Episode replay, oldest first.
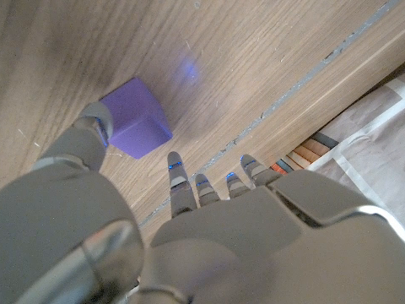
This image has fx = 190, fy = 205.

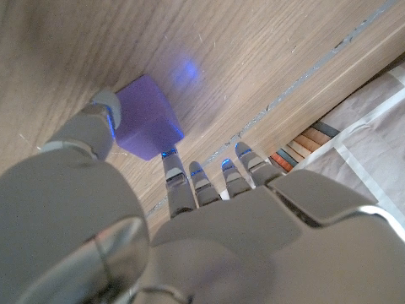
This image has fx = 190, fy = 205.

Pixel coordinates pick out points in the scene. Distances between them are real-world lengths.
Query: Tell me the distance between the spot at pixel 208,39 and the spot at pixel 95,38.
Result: 79 mm
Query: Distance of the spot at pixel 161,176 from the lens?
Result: 311 mm
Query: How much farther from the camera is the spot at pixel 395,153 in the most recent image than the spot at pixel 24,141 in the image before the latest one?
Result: 206 mm
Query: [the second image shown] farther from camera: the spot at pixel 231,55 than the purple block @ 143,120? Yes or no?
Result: yes
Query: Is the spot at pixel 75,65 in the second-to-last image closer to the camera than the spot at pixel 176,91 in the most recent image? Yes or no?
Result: yes
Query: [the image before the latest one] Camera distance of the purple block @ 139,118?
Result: 141 mm
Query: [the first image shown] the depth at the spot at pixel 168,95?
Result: 189 mm
